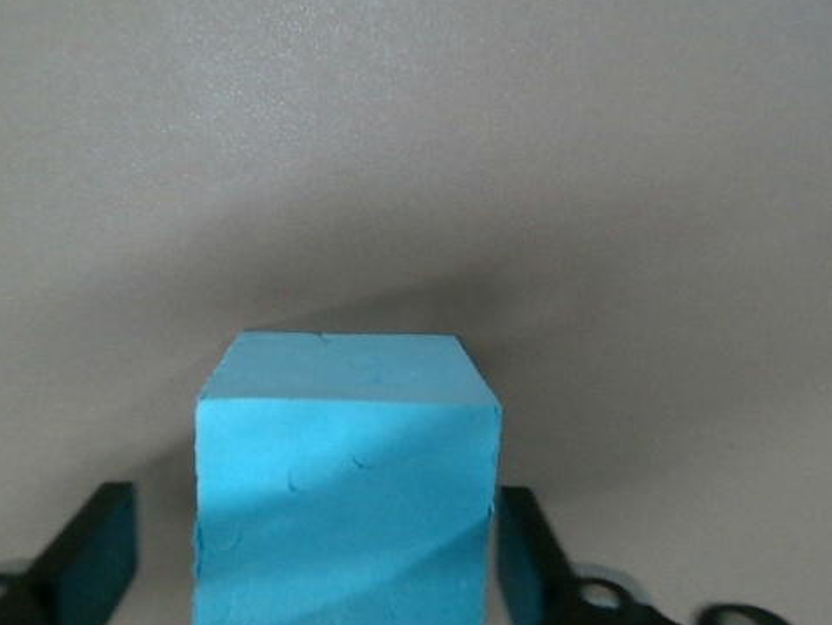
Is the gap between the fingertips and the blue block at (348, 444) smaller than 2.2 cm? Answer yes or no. no
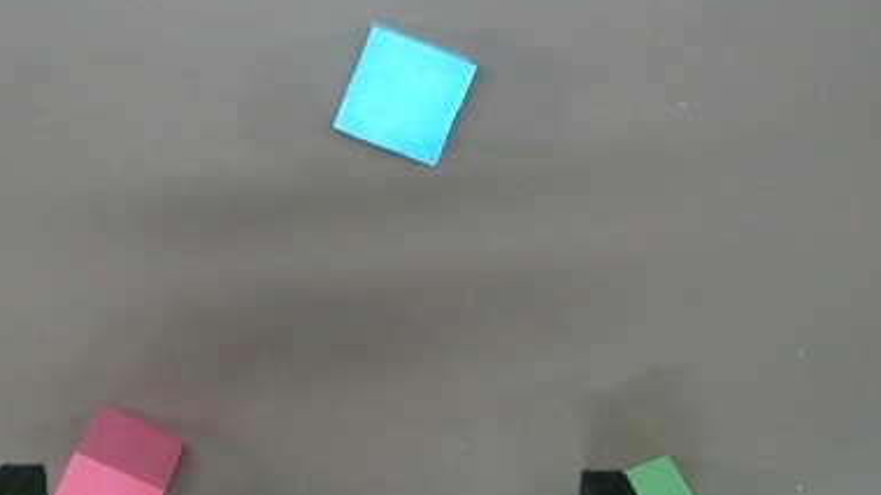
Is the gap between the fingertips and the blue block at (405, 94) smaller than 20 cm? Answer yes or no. no
